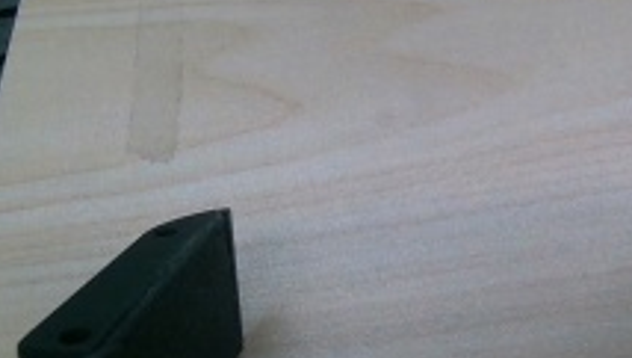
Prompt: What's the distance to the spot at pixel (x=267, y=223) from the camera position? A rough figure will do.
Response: ~12 centimetres

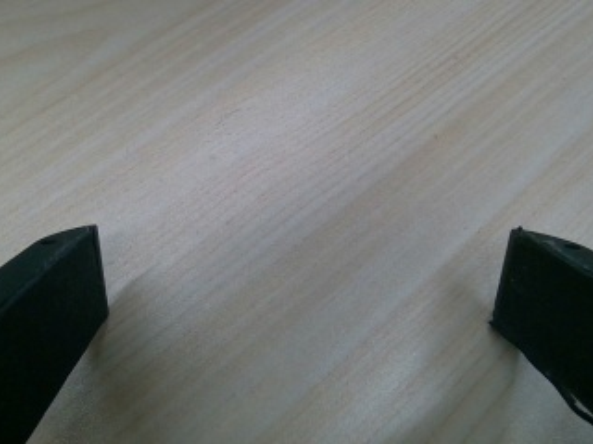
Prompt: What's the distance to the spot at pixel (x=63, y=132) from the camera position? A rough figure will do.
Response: ~12 centimetres

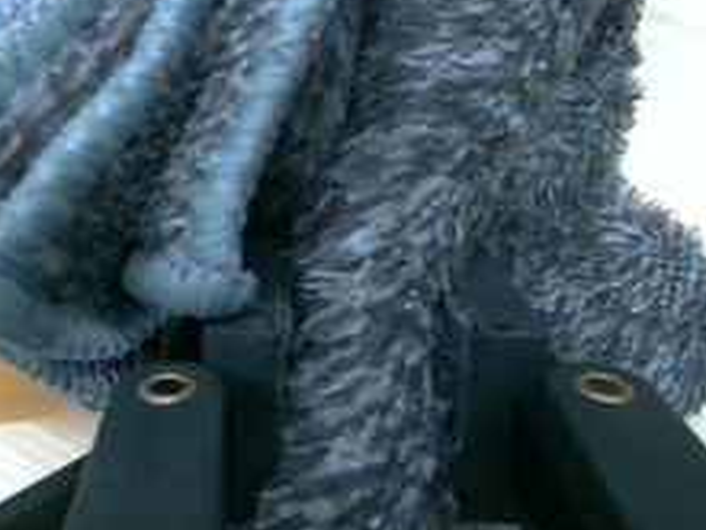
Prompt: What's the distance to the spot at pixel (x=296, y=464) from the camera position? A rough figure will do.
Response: ~7 centimetres

